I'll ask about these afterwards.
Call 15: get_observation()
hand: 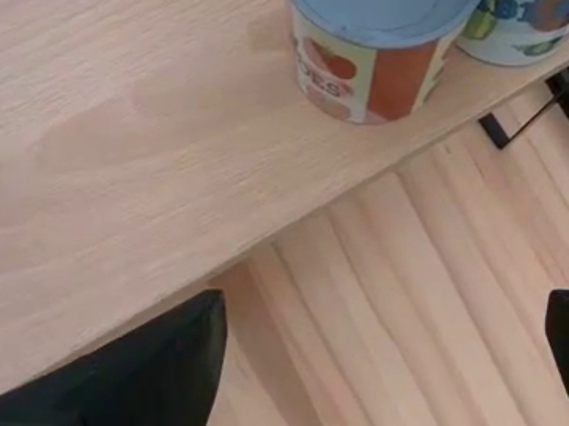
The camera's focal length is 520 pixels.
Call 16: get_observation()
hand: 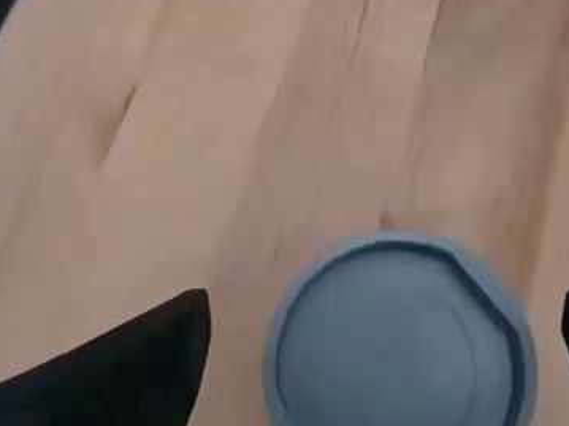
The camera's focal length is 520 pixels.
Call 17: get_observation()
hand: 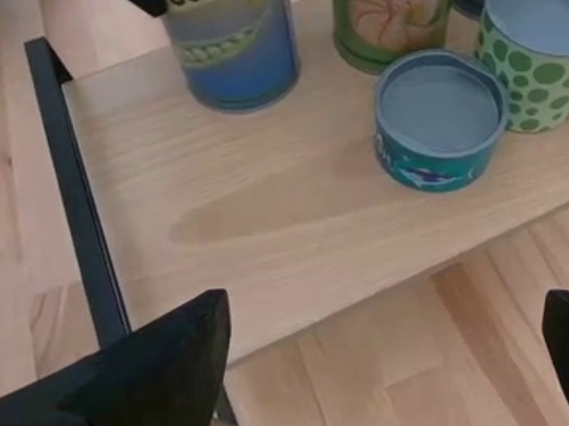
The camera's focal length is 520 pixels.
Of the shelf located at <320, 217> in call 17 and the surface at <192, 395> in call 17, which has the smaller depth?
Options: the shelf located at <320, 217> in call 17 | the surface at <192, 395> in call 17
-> the surface at <192, 395> in call 17
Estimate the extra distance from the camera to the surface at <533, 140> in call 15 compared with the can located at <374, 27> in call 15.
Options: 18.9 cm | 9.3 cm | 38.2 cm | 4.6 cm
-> 18.9 cm
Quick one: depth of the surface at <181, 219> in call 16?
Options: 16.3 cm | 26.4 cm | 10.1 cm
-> 16.3 cm
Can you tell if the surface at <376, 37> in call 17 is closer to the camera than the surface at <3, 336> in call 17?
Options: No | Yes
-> Yes
